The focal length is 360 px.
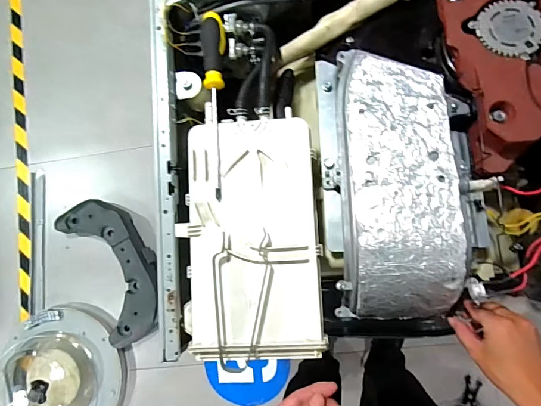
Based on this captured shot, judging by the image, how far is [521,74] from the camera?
417mm

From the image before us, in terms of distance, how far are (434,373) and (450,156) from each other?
0.922 metres

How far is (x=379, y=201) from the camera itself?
15.92 inches

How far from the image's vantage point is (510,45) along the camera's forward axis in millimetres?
427

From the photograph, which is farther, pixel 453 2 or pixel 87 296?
pixel 87 296

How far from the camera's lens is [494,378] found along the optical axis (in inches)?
14.58

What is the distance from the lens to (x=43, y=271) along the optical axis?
1.166 m

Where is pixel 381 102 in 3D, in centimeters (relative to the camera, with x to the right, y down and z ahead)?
(13.4, -12.0, 42.9)

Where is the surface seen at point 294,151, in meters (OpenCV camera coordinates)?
(0.030, -0.064, 0.448)

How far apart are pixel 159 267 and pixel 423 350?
3.152 ft

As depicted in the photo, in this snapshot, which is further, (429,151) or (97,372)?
(97,372)

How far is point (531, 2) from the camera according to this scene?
0.437m

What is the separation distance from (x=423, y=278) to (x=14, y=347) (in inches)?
48.10

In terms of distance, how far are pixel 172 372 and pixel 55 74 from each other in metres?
1.062

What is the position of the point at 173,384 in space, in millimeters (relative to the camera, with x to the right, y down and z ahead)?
(-313, 593, 1151)

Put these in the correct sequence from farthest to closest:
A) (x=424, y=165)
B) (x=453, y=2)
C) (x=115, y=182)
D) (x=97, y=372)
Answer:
(x=115, y=182)
(x=97, y=372)
(x=453, y=2)
(x=424, y=165)

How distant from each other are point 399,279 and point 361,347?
0.808m

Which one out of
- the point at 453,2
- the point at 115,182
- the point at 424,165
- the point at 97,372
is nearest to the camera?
the point at 424,165

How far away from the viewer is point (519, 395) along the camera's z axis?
1.137ft

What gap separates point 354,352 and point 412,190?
0.863m

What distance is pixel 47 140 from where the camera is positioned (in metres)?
1.215

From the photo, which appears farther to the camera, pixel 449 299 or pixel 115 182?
pixel 115 182

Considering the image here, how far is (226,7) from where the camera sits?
0.486 metres
